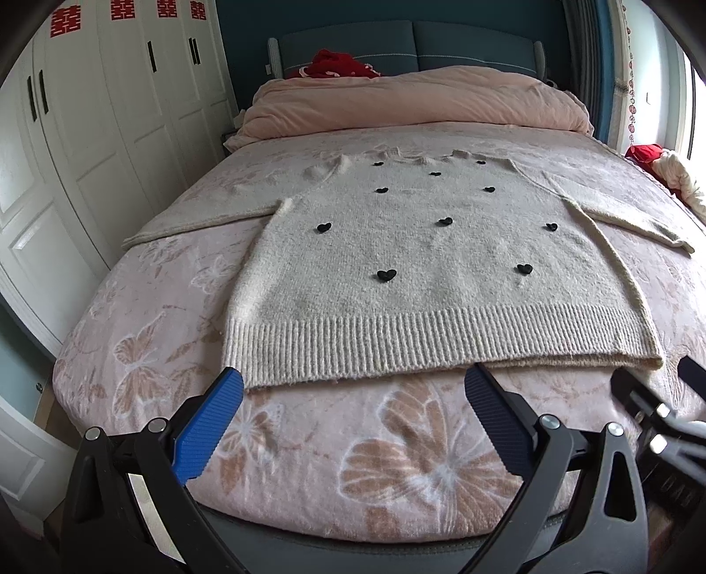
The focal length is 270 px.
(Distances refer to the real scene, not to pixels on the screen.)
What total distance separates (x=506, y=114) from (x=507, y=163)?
672 millimetres

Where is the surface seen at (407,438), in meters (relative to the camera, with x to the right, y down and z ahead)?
(0.039, 0.108, 0.171)

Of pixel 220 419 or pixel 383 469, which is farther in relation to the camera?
pixel 383 469

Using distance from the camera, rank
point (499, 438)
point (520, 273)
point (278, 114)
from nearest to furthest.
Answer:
point (499, 438), point (520, 273), point (278, 114)

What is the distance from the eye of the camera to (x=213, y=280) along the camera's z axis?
1.027 feet

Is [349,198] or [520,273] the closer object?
[520,273]

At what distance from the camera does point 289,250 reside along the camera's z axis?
33.7cm

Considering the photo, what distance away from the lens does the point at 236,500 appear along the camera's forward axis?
13.9 centimetres

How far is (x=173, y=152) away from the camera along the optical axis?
114.3 centimetres

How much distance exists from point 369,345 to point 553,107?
61.03 inches

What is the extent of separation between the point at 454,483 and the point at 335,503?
82mm

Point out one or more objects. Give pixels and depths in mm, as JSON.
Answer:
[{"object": "bed", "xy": [397, 464], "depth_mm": 158}, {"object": "beige knit sweater", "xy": [424, 265], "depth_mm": 289}, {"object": "folded pink duvet", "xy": [419, 102], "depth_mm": 814}]

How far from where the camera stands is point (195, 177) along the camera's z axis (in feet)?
4.552

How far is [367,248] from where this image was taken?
321mm

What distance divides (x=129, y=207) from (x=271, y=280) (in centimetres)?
116.0

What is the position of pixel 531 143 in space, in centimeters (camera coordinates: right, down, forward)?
(61.2, -49.4, 68.5)

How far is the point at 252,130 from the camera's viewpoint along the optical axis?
88.2cm

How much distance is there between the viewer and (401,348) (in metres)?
0.216
